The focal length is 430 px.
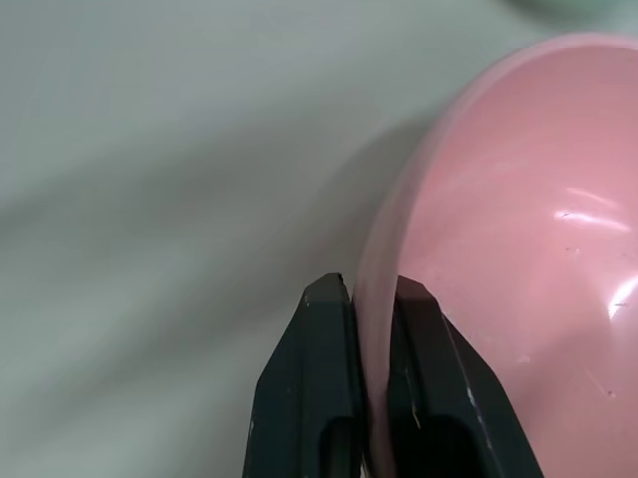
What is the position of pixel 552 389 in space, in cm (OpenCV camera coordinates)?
(7.0, 4.5, 12.8)

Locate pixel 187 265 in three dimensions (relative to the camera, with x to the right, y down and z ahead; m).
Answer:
(-0.039, 0.008, 0.127)

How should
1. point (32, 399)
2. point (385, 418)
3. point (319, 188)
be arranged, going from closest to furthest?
1. point (385, 418)
2. point (32, 399)
3. point (319, 188)

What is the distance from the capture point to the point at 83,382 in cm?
11.0

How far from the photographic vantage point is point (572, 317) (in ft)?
0.438

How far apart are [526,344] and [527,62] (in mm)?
83

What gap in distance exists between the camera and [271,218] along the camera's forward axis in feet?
0.454

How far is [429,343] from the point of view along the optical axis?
6.7cm

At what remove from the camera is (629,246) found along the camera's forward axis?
5.49 inches

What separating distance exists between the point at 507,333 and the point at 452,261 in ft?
0.092

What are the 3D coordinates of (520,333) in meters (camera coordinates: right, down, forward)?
(0.060, 0.028, 0.127)

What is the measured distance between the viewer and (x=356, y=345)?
7.0cm

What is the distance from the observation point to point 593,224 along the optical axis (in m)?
0.138

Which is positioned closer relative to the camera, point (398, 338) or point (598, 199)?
point (398, 338)

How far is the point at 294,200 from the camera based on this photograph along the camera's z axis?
0.468 feet

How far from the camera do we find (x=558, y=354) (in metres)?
0.130

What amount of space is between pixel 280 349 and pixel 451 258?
71mm

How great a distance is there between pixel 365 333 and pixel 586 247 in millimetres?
103

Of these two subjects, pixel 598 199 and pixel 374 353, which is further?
pixel 598 199

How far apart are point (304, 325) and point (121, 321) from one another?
0.235 ft

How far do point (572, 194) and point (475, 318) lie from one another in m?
0.051

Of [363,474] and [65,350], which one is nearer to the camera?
[363,474]

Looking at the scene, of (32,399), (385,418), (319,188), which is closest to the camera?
(385,418)
